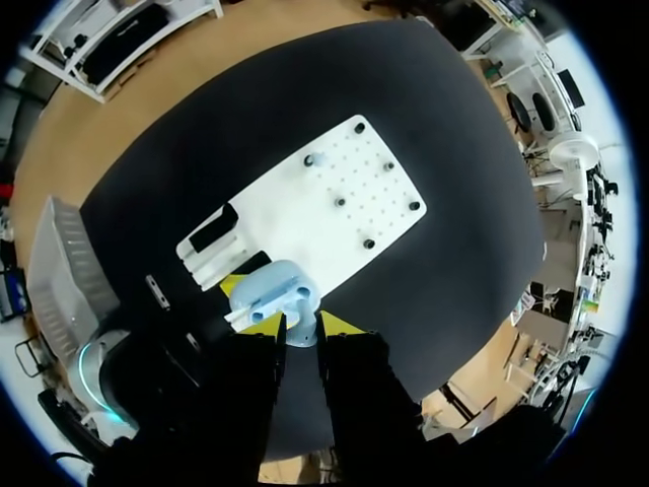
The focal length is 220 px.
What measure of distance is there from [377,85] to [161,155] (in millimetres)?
331

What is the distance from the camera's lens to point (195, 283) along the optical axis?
243mm

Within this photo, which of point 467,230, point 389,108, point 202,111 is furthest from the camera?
point 467,230

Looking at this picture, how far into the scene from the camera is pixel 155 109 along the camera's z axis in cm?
22.8

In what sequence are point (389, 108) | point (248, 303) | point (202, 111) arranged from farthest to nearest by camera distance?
point (389, 108) → point (202, 111) → point (248, 303)

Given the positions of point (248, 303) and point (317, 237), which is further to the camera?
point (317, 237)

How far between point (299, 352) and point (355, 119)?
1.048 ft

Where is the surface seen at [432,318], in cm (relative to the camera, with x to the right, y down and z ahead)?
(18.9, 12.6, 27.9)

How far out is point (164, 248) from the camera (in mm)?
238

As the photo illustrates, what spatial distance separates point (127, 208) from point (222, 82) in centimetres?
23.2

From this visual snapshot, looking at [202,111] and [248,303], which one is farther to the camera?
[202,111]

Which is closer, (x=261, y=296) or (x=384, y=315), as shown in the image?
(x=261, y=296)

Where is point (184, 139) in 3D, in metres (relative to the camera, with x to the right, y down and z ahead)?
(-0.173, -0.133, 0.234)

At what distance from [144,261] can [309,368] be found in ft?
0.92

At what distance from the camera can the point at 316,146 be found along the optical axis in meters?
0.24

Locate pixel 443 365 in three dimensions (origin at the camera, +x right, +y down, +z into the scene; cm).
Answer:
(24.8, 24.1, 29.1)

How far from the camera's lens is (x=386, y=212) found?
256 millimetres

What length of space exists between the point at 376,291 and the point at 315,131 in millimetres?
221

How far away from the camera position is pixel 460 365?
0.975ft

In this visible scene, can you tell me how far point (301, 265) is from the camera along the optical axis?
249 millimetres

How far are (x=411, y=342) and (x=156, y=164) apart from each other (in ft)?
1.50

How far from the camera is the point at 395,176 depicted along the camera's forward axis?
256 mm

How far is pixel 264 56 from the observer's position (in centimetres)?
23.7
